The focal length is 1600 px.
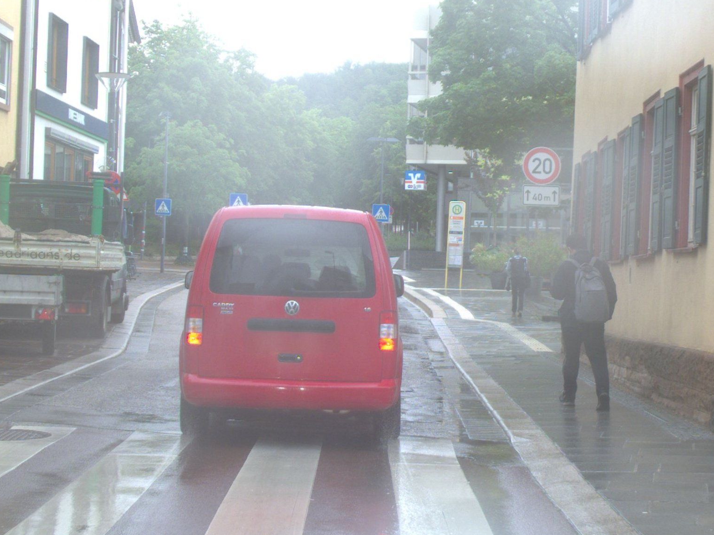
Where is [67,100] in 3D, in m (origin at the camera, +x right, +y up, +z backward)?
(-7.06, 4.04, -39.11)

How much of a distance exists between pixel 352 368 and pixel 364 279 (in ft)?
2.15

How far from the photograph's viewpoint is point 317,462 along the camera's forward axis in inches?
454

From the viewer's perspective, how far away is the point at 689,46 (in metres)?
15.6

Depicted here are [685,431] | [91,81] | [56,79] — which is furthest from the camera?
[91,81]

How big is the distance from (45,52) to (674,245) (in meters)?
24.5

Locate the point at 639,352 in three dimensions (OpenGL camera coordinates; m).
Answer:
(3.12, -0.93, -17.61)

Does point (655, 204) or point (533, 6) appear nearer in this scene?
point (655, 204)

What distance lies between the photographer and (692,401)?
46.8 ft

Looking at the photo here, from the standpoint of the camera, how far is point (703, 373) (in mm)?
13897

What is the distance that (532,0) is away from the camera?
29.6 meters

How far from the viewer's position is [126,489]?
9750 millimetres

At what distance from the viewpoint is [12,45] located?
35578 millimetres

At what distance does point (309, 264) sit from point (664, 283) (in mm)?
5925

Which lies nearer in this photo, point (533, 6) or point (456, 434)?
point (456, 434)

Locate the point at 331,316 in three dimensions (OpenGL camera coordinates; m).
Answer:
(-0.19, -0.35, -11.64)

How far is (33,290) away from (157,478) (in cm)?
940

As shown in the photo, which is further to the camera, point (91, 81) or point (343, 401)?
point (91, 81)

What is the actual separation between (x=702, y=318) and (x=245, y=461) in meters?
4.98

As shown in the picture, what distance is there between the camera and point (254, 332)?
11.6 metres

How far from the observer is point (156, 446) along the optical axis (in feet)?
38.6

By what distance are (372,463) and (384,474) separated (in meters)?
0.12

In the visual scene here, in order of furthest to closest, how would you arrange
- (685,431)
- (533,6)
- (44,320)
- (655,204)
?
(533,6) → (44,320) → (655,204) → (685,431)
